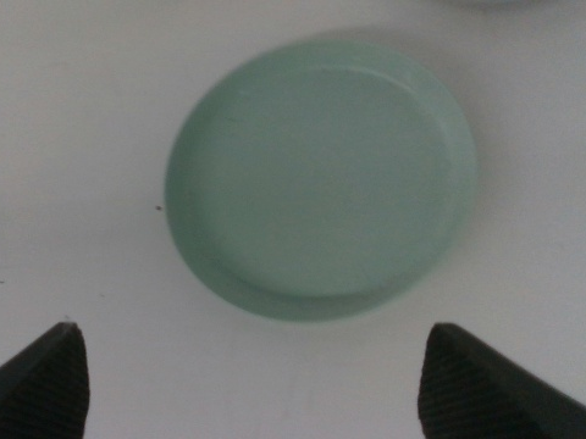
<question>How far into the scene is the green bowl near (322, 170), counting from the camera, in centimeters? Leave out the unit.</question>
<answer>35.0</answer>
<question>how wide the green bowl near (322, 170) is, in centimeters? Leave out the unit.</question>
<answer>19.1</answer>
